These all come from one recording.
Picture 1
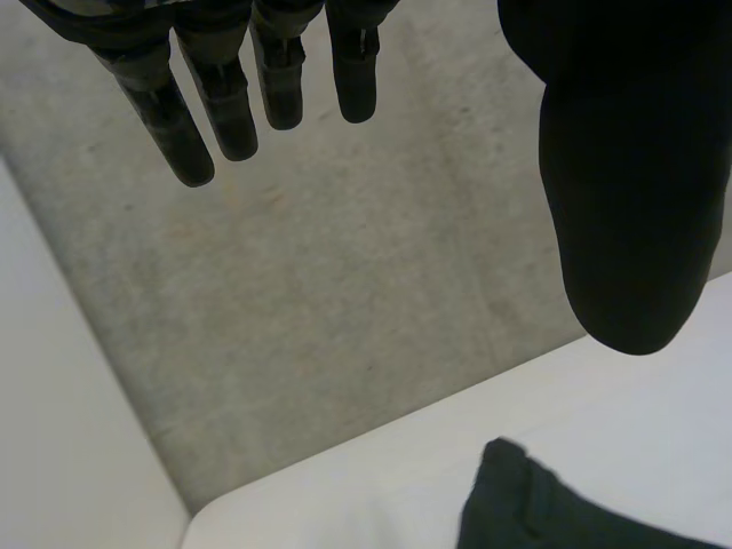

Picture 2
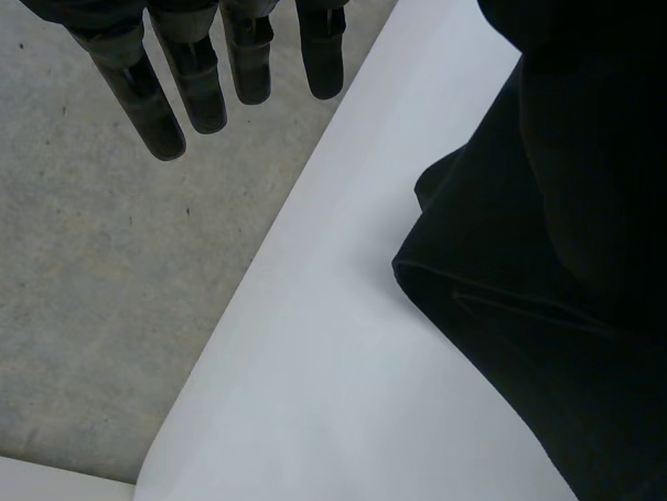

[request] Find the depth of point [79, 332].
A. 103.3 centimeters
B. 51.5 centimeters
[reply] B
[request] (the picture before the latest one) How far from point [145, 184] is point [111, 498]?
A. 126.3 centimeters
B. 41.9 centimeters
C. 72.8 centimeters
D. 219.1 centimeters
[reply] B
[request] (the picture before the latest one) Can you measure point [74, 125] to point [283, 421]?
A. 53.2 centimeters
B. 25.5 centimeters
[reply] A
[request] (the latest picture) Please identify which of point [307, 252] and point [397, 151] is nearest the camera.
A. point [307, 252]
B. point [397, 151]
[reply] B
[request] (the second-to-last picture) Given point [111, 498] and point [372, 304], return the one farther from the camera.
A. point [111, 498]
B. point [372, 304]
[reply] B
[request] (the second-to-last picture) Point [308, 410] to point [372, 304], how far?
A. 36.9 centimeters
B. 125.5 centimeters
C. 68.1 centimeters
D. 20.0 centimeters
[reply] D
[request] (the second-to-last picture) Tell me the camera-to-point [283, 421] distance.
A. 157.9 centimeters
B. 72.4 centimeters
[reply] B
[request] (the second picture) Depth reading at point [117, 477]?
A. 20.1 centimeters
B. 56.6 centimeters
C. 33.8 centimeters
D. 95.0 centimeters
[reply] B
